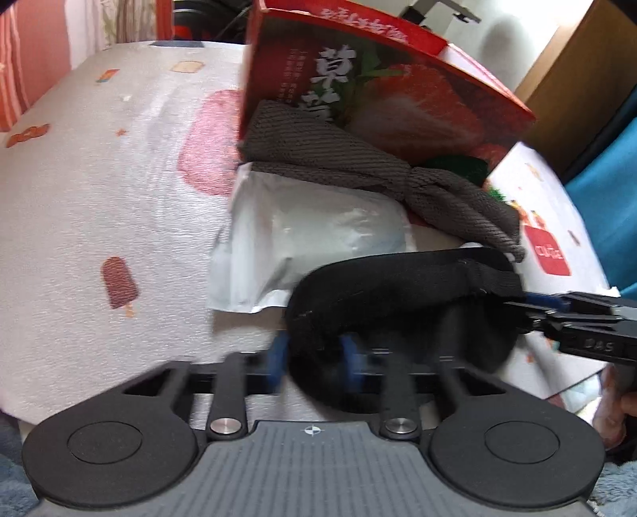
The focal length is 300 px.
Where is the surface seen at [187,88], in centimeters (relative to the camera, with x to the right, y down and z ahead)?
(-14.7, -20.8, 27.3)

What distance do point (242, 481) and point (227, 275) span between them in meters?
0.14

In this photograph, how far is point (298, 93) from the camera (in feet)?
0.66

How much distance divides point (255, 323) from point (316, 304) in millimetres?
40

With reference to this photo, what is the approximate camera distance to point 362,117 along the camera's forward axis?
0.745 feet

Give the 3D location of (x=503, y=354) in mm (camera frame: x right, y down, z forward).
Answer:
(139, 63, 185)

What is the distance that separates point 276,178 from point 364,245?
0.08 m

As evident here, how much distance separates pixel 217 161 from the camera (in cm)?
22.5

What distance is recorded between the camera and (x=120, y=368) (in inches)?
5.14

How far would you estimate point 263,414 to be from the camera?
143 mm

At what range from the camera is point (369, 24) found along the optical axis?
0.30m

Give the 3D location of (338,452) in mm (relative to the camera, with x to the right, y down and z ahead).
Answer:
(4, 37, 53)

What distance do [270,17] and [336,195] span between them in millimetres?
142

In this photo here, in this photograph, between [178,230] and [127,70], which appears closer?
[178,230]

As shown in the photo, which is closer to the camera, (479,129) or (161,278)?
(161,278)

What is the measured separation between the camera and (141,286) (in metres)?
0.16

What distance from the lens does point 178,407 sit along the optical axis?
0.230ft

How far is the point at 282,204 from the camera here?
0.20 metres

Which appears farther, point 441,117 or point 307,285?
point 441,117

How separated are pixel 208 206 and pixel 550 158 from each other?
0.88 metres

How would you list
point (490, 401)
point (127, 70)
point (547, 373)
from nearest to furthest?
point (490, 401) < point (547, 373) < point (127, 70)

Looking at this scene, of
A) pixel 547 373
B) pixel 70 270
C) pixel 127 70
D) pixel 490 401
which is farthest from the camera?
pixel 127 70

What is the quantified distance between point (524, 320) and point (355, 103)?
0.21 m
